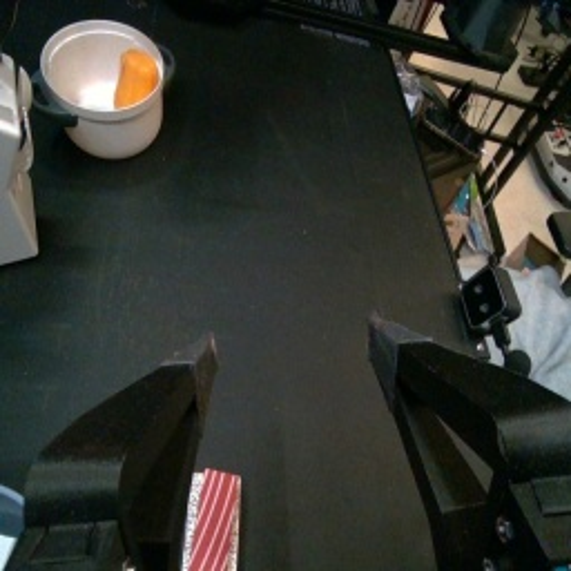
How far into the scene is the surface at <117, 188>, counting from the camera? 36.7cm.
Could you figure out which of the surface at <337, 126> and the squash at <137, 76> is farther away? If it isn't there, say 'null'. The surface at <337, 126>.
